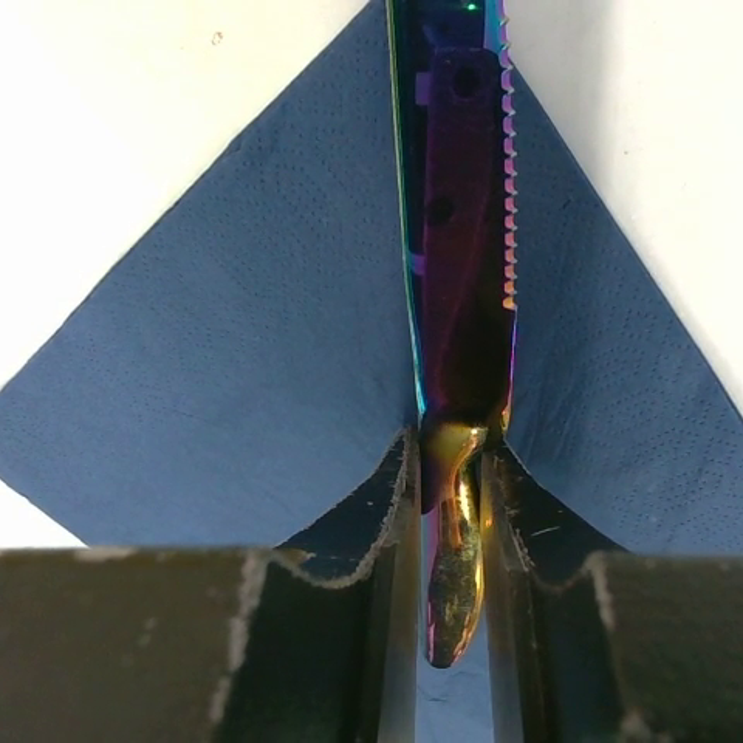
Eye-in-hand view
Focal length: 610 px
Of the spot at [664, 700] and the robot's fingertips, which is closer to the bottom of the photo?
the spot at [664, 700]
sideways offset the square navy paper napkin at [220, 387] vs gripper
6.1 centimetres to the left
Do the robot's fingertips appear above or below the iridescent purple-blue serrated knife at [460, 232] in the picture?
below
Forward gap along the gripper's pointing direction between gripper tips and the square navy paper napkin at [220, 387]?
approximately 1.6 centimetres
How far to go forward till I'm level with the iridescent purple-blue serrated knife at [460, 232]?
approximately 0.8 centimetres
